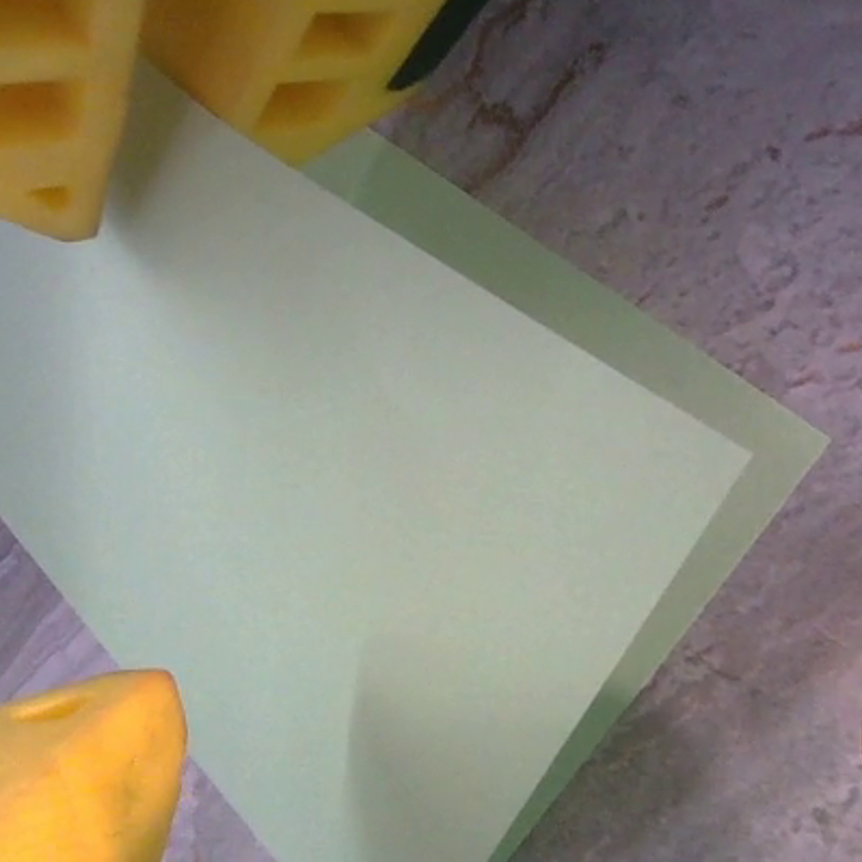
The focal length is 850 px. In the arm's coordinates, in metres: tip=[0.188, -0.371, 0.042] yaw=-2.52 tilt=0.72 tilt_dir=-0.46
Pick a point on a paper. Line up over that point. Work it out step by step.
Paper: pixel (394, 599)
Where the gripper would land: (586, 684)
Error right in the picture ≈ -0.012 m
Error up in the picture ≈ 0.012 m
Picture right, in the arm's axes = (cos(yaw), sin(yaw)) = (cos(-2.52), sin(-2.52)) = (-0.813, -0.582)
Picture up, in the arm's axes = (-sin(yaw), cos(yaw)) = (0.582, -0.813)
Move = error right · picture right + error up · picture up = -0.012 · (-0.813, -0.582) + 0.012 · (0.582, -0.813) = (0.017, -0.003) m
New position = tip + move = (0.188, -0.371) + (0.017, -0.003) = (0.205, -0.374) m
Length of the move = √(0.017² + (-0.003)²) = 0.017 m
Lined up before the move (within 0.02 m)? 0.017 < 0.02, so yes
